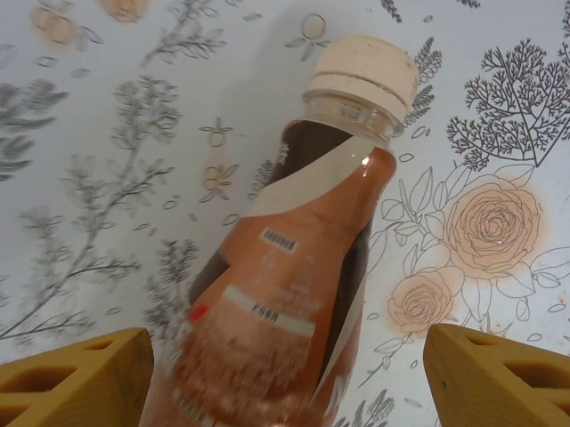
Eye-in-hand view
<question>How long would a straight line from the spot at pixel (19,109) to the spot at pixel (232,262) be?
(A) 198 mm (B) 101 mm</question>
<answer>B</answer>
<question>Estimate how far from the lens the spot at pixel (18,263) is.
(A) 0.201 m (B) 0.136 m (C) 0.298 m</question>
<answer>B</answer>
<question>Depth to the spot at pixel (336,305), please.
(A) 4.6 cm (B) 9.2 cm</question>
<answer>B</answer>
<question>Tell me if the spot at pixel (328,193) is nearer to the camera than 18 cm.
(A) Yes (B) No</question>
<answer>A</answer>
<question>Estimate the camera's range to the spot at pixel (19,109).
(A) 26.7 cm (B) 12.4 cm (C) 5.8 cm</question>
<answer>B</answer>
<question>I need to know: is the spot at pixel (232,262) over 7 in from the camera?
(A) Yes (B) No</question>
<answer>B</answer>
